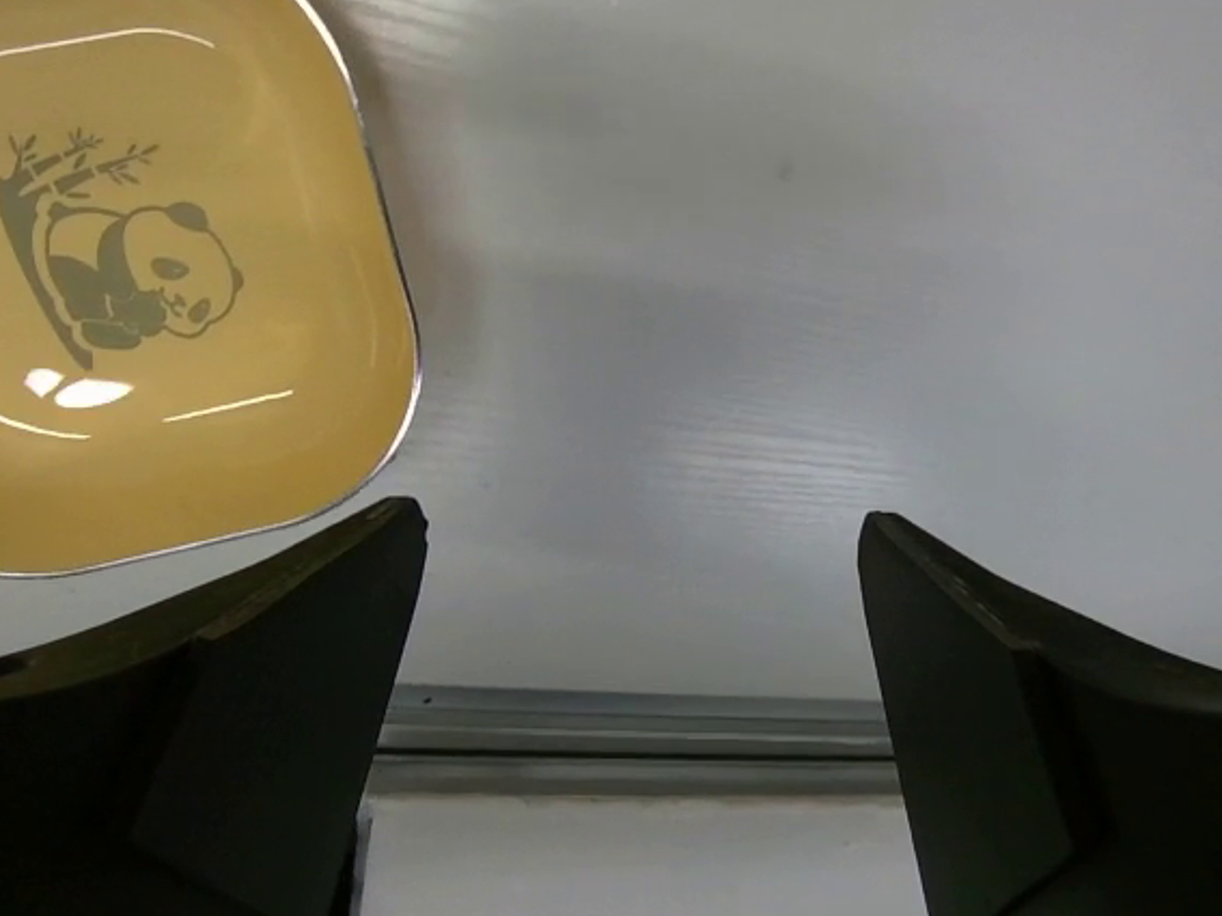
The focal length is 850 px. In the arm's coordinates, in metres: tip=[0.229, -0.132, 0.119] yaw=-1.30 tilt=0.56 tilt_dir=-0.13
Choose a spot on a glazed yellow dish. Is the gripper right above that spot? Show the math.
Glazed yellow dish: pixel (199, 345)
Where the gripper would land: (563, 354)
Gap right in the image ~ -0.097 m
Gap up in the image ~ 0.008 m
Image right, in the arm's axes = (cos(yaw), sin(yaw)) = (cos(-1.30), sin(-1.30)) = (0.267, -0.964)
Image up, in the arm's axes = (-sin(yaw), cos(yaw)) = (0.964, 0.267)
Move = gap right * image right + gap up * image up = -0.097 * (0.267, -0.964) + 0.008 * (0.964, 0.267) = (-0.018, 0.096) m
New position = tip + move = (0.229, -0.132) + (-0.018, 0.096) = (0.211, -0.036) m
Length of the move = sqrt((-0.018)**2 + 0.096**2) = 0.098 m
Lined up (within 0.02 m)? 0.098 >= 0.02, so no
